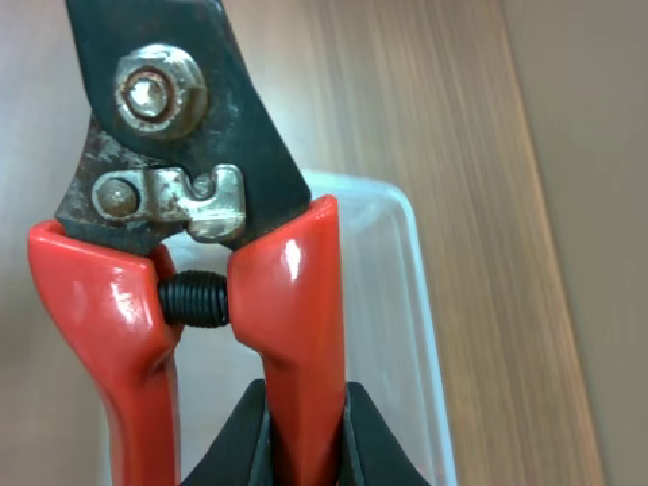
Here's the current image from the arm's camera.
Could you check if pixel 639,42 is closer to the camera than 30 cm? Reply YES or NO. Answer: NO
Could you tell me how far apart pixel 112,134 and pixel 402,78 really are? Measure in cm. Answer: 45.9 cm
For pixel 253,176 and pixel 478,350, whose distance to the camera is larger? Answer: pixel 478,350
